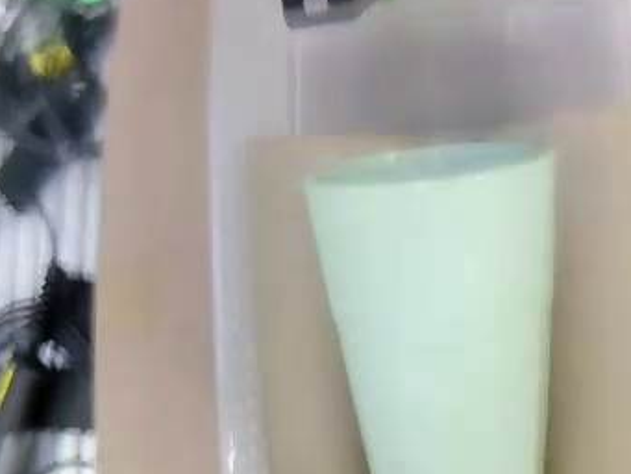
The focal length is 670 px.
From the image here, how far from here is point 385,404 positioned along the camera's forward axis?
0.211m

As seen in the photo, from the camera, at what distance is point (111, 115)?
0.425 meters

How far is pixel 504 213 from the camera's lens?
0.189m

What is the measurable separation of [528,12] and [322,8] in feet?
0.532

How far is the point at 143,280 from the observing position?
0.399 metres

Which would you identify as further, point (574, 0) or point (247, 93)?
point (247, 93)

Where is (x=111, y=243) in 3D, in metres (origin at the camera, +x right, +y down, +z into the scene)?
(-0.128, 0.002, 0.411)

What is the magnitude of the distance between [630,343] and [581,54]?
0.171 m

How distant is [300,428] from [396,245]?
0.122m

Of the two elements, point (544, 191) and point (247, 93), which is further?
point (247, 93)

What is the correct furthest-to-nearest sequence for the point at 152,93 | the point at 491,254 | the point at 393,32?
the point at 152,93 > the point at 393,32 > the point at 491,254

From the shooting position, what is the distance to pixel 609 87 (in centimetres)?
32.5

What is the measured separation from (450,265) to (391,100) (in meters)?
0.193

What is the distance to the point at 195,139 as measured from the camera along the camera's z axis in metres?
0.401

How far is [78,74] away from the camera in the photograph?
0.604m

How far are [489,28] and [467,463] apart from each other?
24.2 centimetres

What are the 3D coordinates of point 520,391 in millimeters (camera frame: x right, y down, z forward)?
(67, 50, 207)

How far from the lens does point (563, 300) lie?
0.794 ft

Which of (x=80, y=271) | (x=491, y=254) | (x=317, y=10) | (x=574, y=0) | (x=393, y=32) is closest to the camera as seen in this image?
(x=491, y=254)

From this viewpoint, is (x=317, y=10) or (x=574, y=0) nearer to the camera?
(x=317, y=10)

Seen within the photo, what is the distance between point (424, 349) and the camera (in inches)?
7.78

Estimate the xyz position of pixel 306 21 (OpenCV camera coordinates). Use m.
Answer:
(-0.005, -0.080, 0.243)
